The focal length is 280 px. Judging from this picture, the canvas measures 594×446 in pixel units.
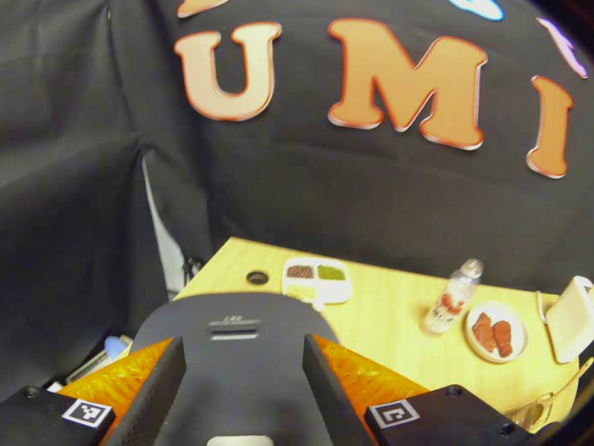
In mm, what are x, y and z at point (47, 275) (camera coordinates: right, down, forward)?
(-689, 166, 507)

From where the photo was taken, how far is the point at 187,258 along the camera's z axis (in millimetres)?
1152

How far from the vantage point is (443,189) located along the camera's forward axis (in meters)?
0.528

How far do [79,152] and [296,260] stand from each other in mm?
711

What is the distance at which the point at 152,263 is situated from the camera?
1057mm

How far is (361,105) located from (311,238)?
1.311 ft

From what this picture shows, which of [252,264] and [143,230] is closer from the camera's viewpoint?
[252,264]

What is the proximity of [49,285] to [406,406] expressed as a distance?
87.4cm

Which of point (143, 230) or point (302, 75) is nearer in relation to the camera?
point (302, 75)

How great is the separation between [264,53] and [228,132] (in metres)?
0.255

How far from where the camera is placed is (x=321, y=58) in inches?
19.39

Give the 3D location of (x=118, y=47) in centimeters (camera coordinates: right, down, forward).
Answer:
(-53.3, -67.4, 56.2)

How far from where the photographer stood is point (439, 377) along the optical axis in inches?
14.34

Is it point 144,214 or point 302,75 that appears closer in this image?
point 302,75

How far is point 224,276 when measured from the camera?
61.9 cm

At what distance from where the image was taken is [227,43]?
525 mm

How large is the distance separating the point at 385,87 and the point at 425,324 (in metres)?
0.546

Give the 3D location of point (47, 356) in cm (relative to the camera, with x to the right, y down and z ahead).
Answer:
(-77.0, 49.9, 48.5)

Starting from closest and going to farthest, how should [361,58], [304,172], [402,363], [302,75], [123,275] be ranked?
[402,363]
[361,58]
[302,75]
[304,172]
[123,275]

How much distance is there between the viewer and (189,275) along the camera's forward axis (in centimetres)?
120.6

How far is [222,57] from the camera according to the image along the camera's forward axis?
0.549 metres

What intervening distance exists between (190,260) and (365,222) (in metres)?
0.859

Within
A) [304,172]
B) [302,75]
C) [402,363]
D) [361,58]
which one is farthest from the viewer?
[304,172]
